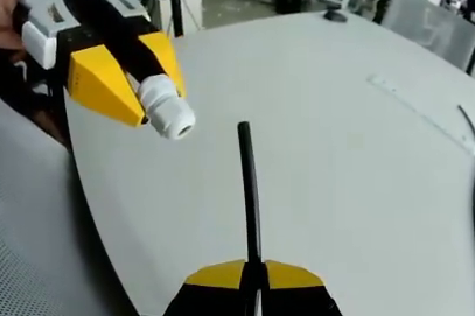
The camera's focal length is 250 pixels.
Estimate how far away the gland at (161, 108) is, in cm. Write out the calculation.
Physical size ~ 1.8 cm
Opposite edges: (147, 118), (179, 96)
Size in pixels = sqrt((179 - 147)**2 + (118 - 96)**2) = 39 px
Distance from the camera = focal length * physical size / size in pixels = 250 * 1.8 / 39 = 11.5 cm
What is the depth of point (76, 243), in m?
0.22
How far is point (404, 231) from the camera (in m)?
0.25
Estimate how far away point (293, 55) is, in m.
0.57
